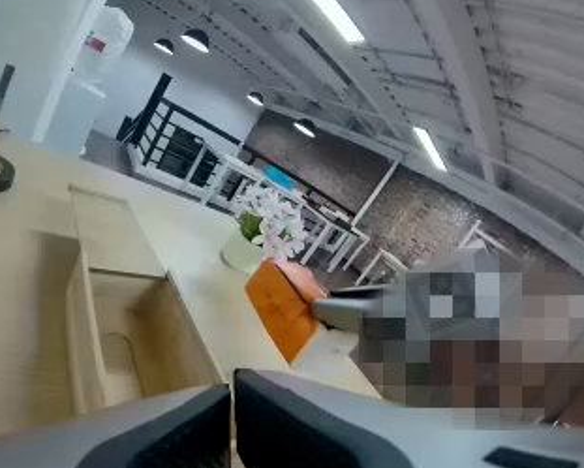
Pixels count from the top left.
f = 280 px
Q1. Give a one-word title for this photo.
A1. Workspace

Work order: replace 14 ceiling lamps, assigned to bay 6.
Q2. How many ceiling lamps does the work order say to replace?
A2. 14 ceiling lamps

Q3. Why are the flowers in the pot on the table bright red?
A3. The flowers in the pot are white, not red.

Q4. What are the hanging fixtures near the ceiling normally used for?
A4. Lighting the room

Q5. Please report the distance between the lens and pixel (284, 252).
A5. 26.1 inches

